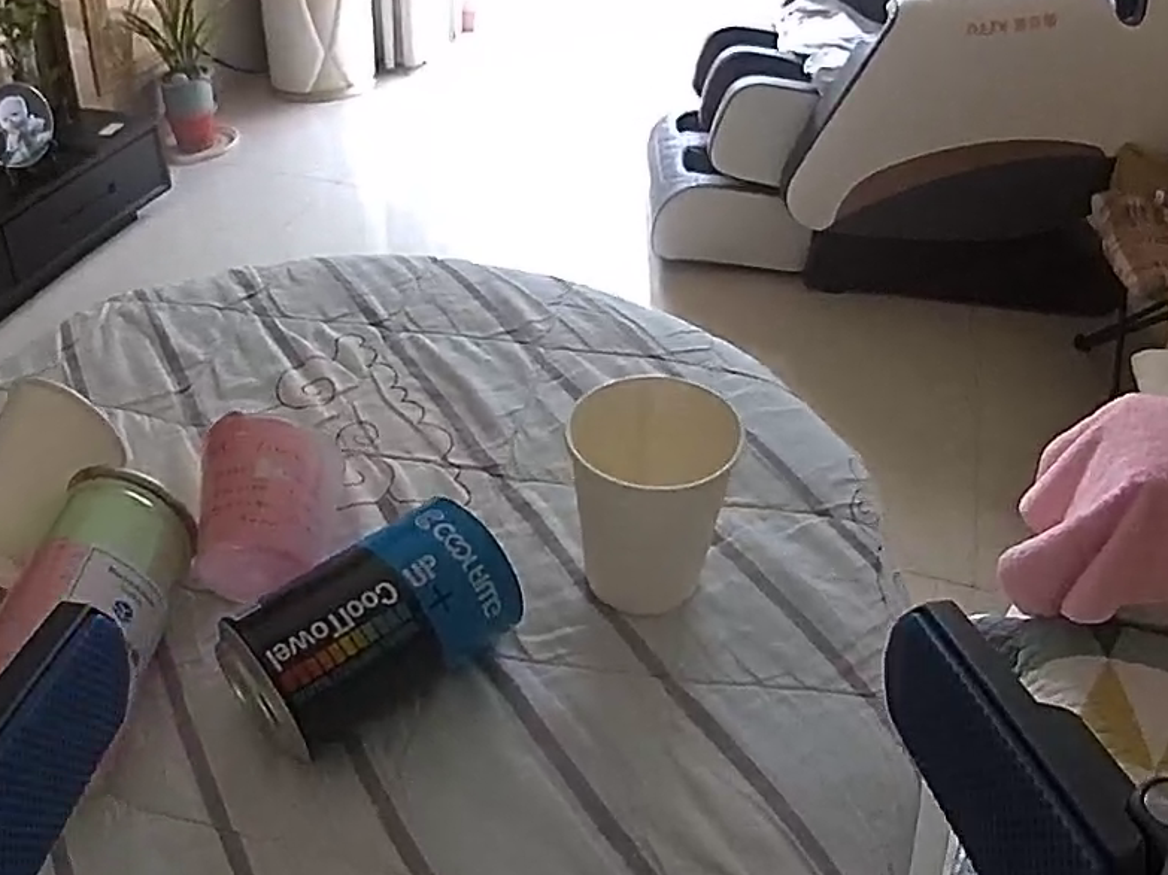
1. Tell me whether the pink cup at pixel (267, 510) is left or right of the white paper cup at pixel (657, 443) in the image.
left
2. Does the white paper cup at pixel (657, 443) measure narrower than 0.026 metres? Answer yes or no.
no
